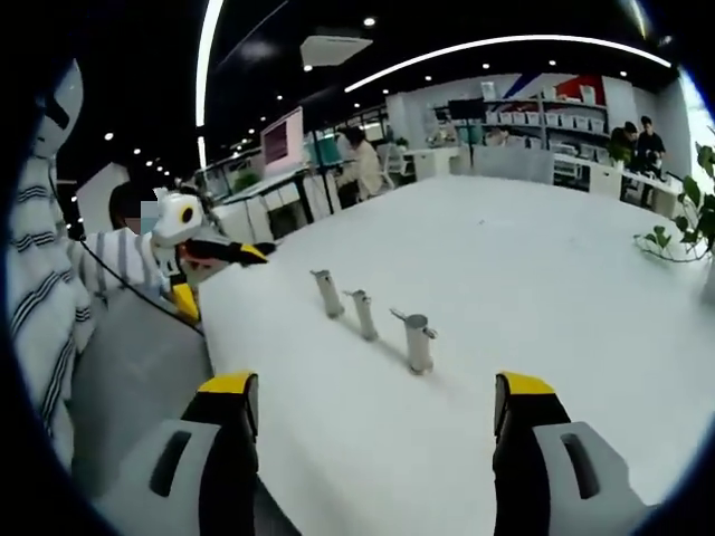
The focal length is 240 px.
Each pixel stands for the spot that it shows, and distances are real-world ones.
distance the point at (383, 103) and the point at (479, 154)
Round it. Don't use digits.
Answer: five hundred twenty-five centimetres
Please tell me the depth of the point at (344, 181) as seen from the camera. Round it. Don't use digits.
Answer: two hundred thirty-two centimetres
How far is the point at (266, 170) from where the picture was taken? Round it. Don't use digits.
Answer: ninety-four centimetres
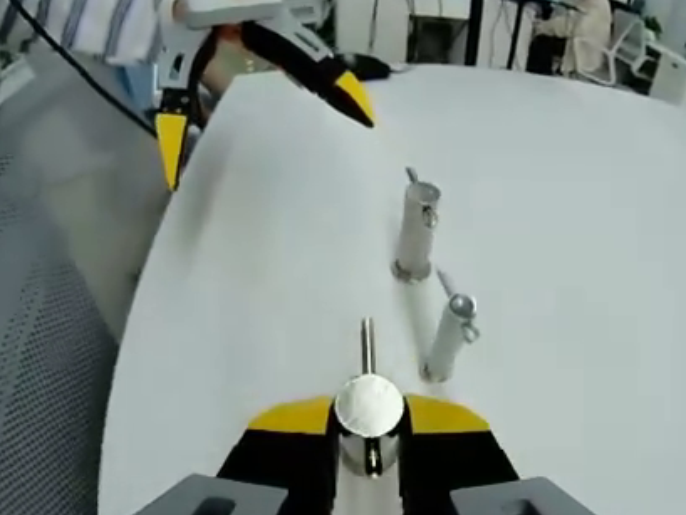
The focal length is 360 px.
distance the point at (584, 374) and the point at (321, 14)
Round it. Don't use digits.
Answer: two hundred seventy-seven centimetres
Please tell me the depth of the point at (626, 74) as seen from the camera. Round it. Don't use digits.
Answer: two hundred seventeen centimetres
How far is the point at (584, 374) from where the picture was taken? Round it. Don't use digits.
Answer: seventeen centimetres
